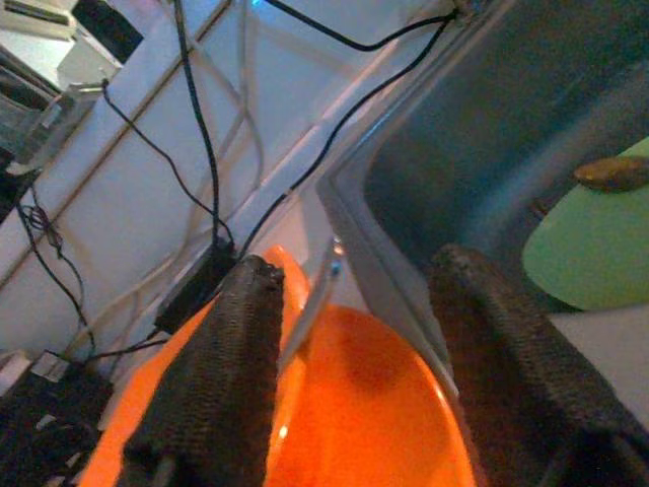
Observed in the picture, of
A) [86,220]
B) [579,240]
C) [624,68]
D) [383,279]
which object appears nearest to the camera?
[383,279]

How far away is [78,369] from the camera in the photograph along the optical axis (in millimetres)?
546

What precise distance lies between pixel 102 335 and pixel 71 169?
0.241 metres

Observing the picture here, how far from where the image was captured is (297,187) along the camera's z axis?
0.503 meters

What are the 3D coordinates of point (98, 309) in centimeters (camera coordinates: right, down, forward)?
(-31.8, 8.3, 55.5)

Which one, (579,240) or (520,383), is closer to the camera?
(520,383)

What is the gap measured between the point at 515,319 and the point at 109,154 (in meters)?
0.504

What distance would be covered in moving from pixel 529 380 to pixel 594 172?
0.402 m

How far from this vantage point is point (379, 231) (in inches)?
12.18

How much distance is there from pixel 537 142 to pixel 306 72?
0.899 feet

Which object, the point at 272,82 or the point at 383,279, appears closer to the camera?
the point at 383,279

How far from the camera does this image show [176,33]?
0.411m

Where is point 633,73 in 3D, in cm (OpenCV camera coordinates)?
(31.9, -18.6, 41.9)

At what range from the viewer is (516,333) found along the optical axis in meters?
0.067

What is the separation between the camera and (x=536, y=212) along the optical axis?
1.389 feet

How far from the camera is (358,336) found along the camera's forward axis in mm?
208

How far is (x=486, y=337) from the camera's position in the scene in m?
0.073
